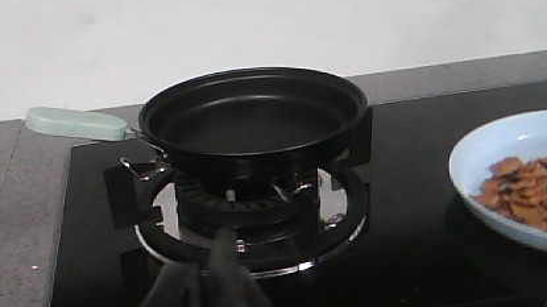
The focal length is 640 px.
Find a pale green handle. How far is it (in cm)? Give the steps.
Position in the image: (48, 120)
Edges: (25, 119), (129, 129)
Size in pixels = sqrt((129 - 25)^2 + (129 - 119)^2) = 104 px
Physical size ≈ 6.6 cm
Depth = focal length * physical size / size in pixels = 640 * 6.6 / 104 = 40.6 cm
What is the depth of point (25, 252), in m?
0.491
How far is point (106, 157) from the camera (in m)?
0.618
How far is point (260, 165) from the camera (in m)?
0.402
